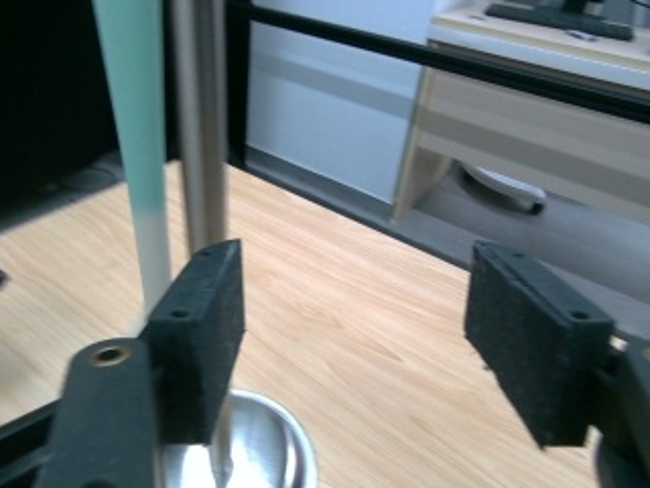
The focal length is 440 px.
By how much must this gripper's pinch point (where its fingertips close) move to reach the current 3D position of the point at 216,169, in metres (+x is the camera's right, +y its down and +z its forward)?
(-0.052, -0.037, 0.071)

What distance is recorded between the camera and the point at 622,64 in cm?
113.4

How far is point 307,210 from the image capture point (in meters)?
0.663

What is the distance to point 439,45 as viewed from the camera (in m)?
1.361

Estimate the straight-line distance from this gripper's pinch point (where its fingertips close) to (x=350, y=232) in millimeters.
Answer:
514

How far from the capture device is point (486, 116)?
1.416 m

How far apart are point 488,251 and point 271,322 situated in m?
0.403

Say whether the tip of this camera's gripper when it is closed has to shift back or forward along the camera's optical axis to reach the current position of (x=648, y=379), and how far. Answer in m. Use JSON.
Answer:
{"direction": "back", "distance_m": 0.054}

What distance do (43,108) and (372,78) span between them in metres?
1.073

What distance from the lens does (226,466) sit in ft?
1.057

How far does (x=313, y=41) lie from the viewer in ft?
5.145

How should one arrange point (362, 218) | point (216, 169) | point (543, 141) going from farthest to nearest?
point (362, 218) → point (543, 141) → point (216, 169)

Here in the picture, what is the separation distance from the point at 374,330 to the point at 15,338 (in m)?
0.361

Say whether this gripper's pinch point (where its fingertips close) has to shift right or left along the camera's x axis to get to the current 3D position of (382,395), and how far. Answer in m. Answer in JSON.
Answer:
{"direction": "right", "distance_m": 0.047}

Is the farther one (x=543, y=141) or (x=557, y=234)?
(x=557, y=234)

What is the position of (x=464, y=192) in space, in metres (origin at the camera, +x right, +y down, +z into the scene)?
(0.634, -0.236, 2.024)

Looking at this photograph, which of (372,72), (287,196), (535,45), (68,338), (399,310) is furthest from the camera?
(372,72)

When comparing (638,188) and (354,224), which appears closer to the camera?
(354,224)

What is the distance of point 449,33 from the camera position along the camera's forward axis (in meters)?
1.325

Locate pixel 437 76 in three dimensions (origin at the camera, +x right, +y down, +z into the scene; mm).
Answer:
(366, -544, 1435)

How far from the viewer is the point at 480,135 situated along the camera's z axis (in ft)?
4.774

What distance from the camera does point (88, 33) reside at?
4.539ft

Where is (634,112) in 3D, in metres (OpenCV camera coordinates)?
(0.646, -0.273, 0.923)

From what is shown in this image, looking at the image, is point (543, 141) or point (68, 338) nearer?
point (68, 338)

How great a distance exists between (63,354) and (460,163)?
206.1 cm

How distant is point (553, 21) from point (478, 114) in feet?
1.202

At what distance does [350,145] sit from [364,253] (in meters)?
1.184
